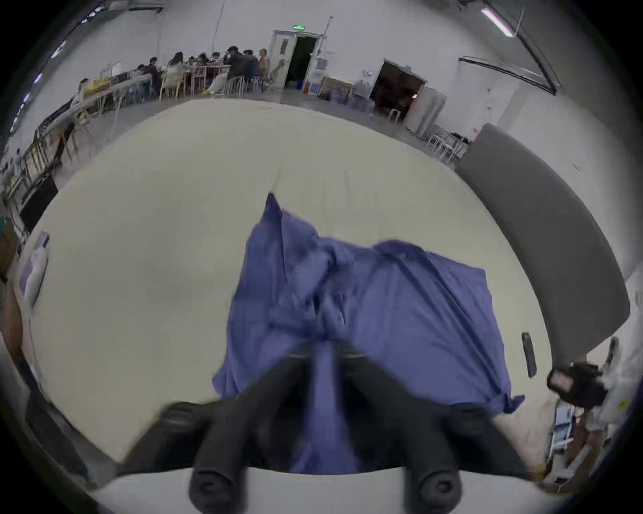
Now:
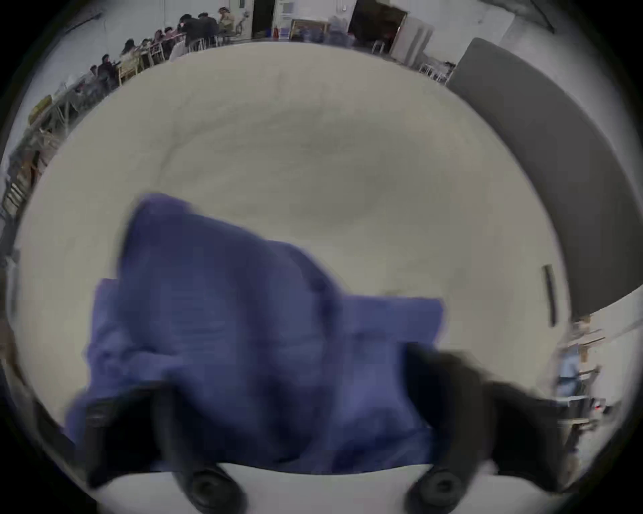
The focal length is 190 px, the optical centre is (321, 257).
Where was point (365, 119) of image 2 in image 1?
[410, 240]
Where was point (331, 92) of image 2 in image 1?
[386, 207]
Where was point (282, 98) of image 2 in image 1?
[358, 212]
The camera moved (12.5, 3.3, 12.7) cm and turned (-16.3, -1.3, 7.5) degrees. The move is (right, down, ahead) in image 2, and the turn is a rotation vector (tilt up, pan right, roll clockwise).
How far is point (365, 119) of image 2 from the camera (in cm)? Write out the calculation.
Match in image 1: (410, 240)
Lens distortion: too large to triangulate
Depth by eye: about 23.1 cm
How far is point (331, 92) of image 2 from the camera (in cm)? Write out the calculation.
Match in image 1: (386, 207)
Lens distortion: too large to triangulate
Depth by eye: about 25.5 cm
